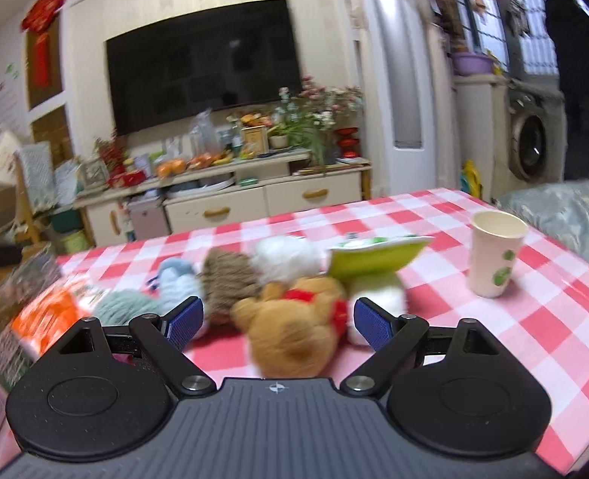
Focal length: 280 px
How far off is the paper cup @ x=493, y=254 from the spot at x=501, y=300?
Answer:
Roughly 2.3 inches
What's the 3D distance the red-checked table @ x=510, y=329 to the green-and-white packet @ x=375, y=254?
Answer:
Roughly 6.3 inches
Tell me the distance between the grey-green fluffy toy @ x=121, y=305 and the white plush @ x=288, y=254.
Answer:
Roughly 6.7 inches
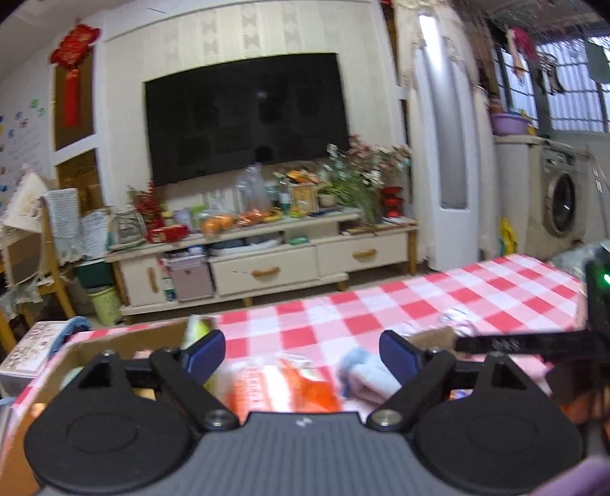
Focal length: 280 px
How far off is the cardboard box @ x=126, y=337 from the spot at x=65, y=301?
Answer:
Roughly 51.4 inches
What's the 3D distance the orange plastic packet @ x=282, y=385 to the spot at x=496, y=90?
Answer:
Roughly 85.8 inches
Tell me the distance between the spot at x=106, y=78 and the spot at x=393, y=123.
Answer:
Roughly 70.2 inches
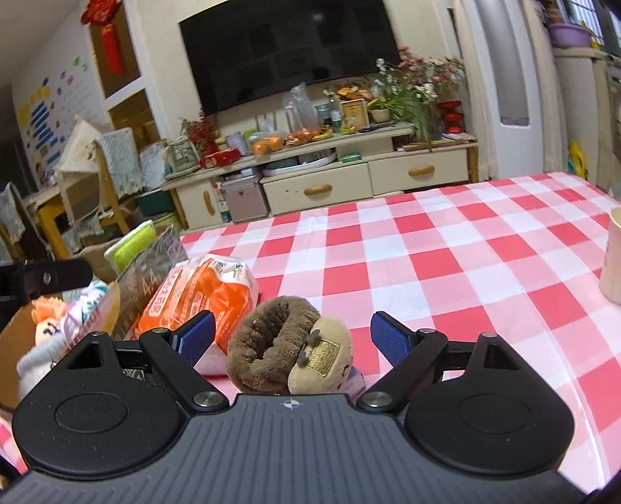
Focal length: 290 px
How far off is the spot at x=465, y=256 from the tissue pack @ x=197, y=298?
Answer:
Roughly 11.4 inches
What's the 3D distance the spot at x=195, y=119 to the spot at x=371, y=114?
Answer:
Roughly 38.7 inches
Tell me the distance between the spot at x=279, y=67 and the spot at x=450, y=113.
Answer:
Roughly 35.5 inches
